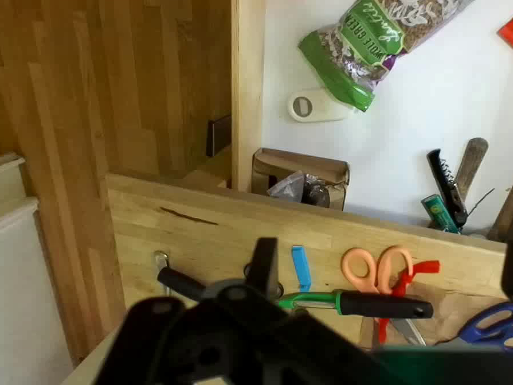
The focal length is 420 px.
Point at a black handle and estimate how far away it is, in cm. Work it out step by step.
Position in the image: (364, 304)
Edge pixels: (340, 302), (432, 309)
Size in the image = √((432 - 340)² + (309 - 302)²) = 92 px
Actual size ≈ 11.0 cm
Distance = focal length × actual size / size in the image = 420 × 11.0 / 92 = 50.2 cm
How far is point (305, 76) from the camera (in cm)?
62.5
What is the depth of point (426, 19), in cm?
51.4
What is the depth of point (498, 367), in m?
0.090
